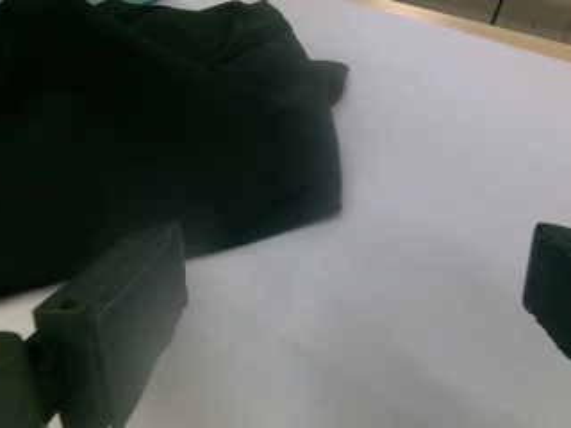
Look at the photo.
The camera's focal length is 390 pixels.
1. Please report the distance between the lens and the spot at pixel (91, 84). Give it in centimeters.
Somewhere near 20.0 centimeters.
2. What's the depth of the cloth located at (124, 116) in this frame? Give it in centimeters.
It's roughly 19.5 centimeters from the lens.
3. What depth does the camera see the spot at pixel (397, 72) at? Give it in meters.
Somewhere near 0.275 meters.
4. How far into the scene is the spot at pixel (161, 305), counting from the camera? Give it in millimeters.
Maybe 87 millimeters.
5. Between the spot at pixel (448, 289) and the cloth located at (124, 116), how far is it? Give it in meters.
That's roughly 0.169 meters.
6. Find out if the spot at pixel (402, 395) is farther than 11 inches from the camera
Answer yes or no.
no
